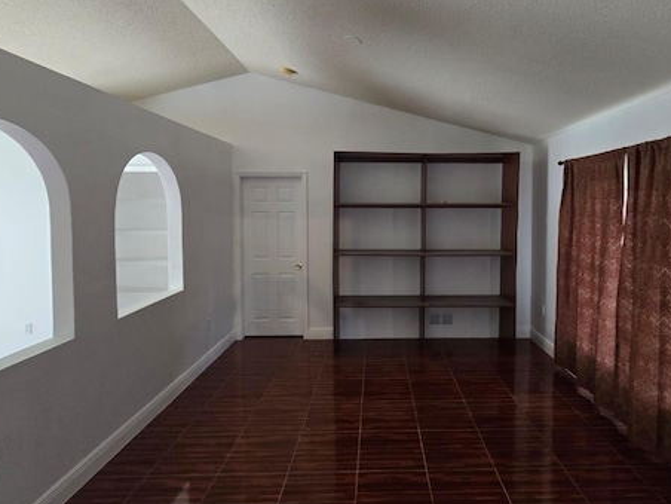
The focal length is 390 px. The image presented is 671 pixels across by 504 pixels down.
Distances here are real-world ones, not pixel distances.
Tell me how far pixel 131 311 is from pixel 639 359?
3315 mm

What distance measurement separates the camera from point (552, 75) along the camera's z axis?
7.21 feet

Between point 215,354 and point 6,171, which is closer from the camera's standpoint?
point 6,171

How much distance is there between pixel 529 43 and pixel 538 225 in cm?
269

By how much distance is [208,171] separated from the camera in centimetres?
391

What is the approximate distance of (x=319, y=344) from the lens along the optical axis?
4.52 m

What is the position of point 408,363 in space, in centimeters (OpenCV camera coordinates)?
(76, 109, 386)

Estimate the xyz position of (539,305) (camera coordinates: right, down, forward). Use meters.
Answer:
(2.31, 0.59, 4.14)

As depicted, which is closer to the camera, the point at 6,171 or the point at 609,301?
the point at 609,301

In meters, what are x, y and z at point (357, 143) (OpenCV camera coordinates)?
(0.27, -1.27, 4.40)

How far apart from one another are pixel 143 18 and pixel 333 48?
1.37 metres

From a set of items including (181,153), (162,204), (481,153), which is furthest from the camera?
(162,204)

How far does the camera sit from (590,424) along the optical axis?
2634 mm

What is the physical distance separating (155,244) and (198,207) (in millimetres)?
1386

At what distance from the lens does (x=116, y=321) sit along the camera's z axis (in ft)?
8.71

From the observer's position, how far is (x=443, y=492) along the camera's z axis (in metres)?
2.11

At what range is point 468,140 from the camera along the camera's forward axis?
426 centimetres

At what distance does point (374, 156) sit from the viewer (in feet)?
13.7

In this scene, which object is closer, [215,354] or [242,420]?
[242,420]

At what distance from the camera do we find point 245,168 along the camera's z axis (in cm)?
452

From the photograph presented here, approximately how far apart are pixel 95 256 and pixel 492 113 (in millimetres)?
3233

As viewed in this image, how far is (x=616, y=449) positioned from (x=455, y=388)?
120 cm

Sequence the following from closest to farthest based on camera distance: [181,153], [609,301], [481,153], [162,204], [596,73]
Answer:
1. [596,73]
2. [609,301]
3. [181,153]
4. [481,153]
5. [162,204]
